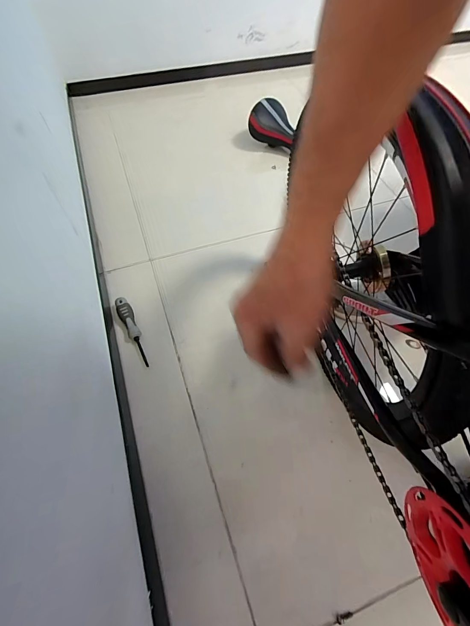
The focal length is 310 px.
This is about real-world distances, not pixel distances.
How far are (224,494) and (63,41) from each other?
1806 mm

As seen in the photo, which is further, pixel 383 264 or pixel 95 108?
pixel 95 108

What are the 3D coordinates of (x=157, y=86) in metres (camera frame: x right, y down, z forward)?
(-0.334, -0.981, 1.331)

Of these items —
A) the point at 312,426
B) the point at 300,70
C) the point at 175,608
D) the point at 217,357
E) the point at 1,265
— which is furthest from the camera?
the point at 1,265

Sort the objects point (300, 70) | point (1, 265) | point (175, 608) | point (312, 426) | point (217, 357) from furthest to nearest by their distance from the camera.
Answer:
point (1, 265)
point (300, 70)
point (217, 357)
point (312, 426)
point (175, 608)

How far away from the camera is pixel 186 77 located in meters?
1.349

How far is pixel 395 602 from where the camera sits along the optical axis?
0.476 meters

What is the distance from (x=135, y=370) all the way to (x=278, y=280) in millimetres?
513

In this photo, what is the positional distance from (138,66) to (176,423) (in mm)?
1512

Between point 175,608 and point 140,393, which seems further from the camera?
point 140,393

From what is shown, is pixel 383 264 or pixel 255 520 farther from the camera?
pixel 255 520

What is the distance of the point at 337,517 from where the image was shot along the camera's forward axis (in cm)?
54.7

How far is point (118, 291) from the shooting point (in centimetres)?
78.0

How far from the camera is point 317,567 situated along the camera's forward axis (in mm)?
506

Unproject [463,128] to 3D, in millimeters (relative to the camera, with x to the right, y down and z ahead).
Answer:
(175, -141, 235)

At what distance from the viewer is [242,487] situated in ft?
1.867

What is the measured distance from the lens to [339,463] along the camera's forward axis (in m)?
0.588

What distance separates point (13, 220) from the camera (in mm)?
1643

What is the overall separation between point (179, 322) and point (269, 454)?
1.128ft

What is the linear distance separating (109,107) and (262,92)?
0.688 m

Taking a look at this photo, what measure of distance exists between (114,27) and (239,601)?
1874 mm

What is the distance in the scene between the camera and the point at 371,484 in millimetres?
566

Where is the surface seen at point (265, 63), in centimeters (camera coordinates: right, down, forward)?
(14.2, -114.5, 140.8)
